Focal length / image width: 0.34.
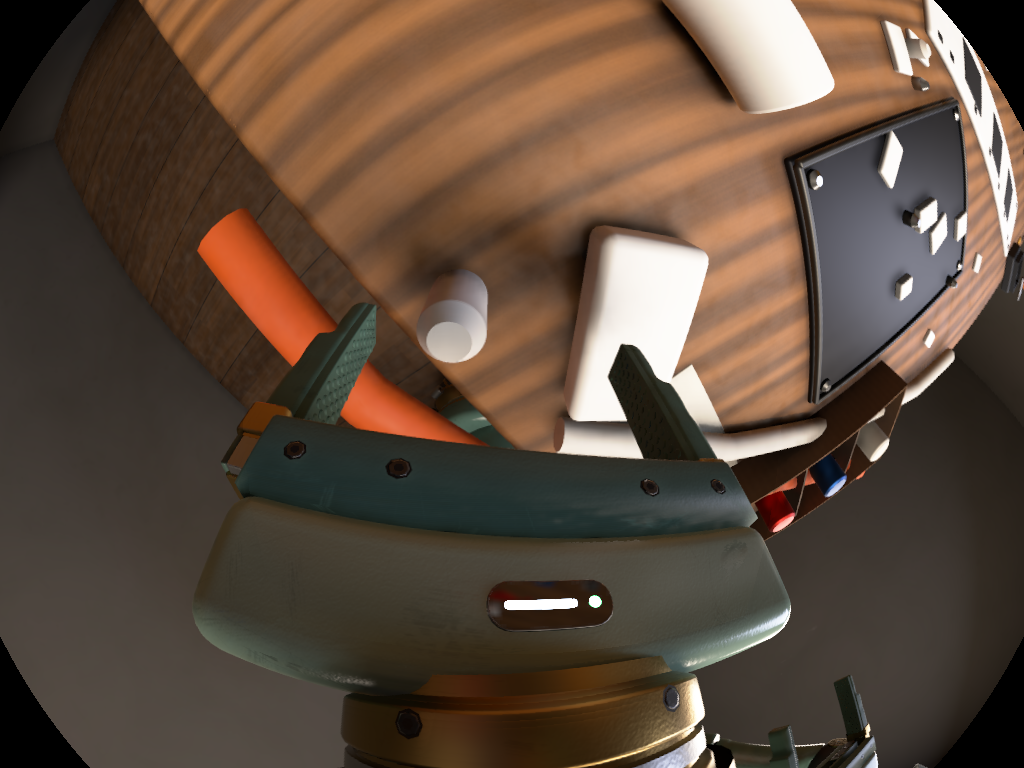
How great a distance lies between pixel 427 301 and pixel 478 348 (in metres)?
0.04

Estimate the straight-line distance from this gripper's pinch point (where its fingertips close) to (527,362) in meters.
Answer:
0.09

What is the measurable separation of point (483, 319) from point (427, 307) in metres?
0.03

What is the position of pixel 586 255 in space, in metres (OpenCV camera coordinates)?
(0.046, -0.079, 0.198)

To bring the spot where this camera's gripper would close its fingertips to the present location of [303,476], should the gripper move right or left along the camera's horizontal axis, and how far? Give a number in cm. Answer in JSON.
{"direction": "left", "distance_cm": 3.1}

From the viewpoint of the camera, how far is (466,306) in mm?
161

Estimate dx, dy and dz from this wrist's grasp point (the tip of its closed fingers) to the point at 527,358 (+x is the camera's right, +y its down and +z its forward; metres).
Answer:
(0.016, 0.001, 0.089)

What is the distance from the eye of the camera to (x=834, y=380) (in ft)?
0.87

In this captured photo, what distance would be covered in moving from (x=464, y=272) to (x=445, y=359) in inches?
2.41

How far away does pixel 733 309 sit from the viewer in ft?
0.73

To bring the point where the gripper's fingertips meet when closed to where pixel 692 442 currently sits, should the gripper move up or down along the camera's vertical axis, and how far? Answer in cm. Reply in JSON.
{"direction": "down", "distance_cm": 3.8}

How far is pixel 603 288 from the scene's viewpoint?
0.18 meters

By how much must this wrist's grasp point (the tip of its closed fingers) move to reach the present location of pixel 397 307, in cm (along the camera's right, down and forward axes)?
(-6.9, -3.1, 6.0)

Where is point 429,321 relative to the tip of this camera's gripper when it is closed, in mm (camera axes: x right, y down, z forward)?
(-34, -11, 7)

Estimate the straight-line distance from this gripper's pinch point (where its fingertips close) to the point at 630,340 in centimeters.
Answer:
8.8

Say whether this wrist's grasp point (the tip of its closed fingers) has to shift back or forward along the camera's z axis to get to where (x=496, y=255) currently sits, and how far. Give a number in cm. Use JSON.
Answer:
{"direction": "forward", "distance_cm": 4.5}

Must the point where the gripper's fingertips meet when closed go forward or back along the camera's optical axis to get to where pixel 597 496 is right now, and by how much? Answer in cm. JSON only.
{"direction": "back", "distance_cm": 8.9}

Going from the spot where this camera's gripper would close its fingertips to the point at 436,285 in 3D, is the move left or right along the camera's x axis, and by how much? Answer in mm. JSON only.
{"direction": "left", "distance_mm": 37}

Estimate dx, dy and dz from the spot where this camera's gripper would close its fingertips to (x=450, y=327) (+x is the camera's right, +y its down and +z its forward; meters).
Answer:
(-0.023, -0.007, 0.006)

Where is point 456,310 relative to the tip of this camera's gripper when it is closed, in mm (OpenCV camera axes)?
(-21, -16, 7)
